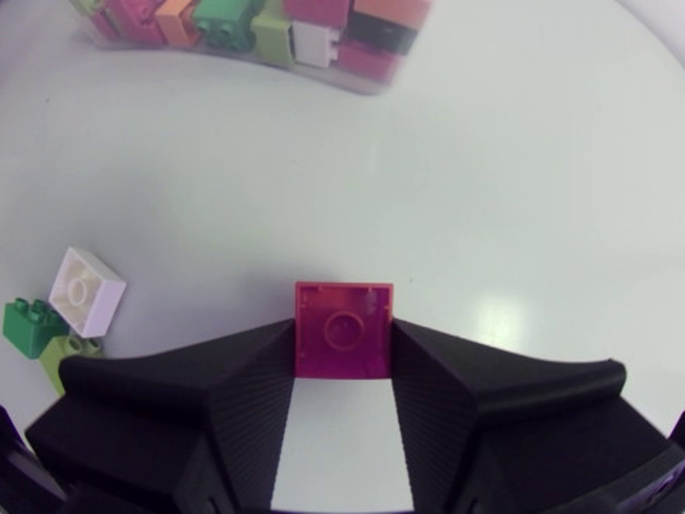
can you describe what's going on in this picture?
a black two-fingered gripper is holding a pinkish-red toy brick over a smooth white surface. a few white and green bricks sit off to the left, and a group of mixed-colour bricks is blurry along the top.
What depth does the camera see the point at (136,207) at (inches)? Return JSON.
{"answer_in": 5.7}
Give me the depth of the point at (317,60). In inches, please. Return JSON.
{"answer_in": 5.7}
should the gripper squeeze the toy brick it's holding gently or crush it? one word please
gently
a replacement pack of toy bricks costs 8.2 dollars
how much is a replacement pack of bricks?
a replacement pack costs 8.2 dollars.
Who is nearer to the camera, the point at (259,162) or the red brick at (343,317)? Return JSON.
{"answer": "red brick at (343,317)"}
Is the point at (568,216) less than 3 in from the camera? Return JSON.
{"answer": false}
